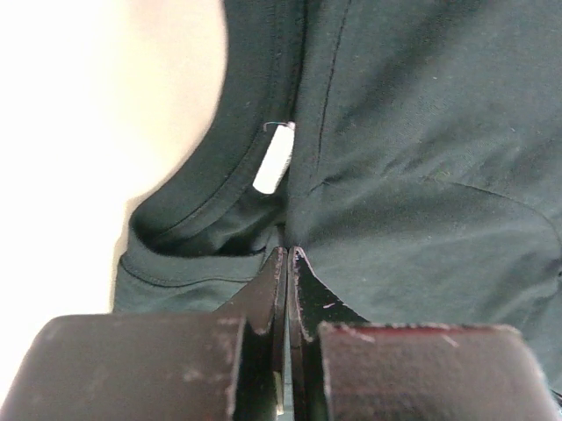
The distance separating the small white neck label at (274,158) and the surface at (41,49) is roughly nine centimetres.
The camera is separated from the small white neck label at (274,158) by fifteen centimetres.
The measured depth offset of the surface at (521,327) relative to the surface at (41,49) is eighteen centimetres.
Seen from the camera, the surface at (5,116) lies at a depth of twelve centimetres.
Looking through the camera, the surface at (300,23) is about twelve centimetres away.
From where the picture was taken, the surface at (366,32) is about thirteen centimetres away.
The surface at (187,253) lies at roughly seventeen centimetres from the camera.
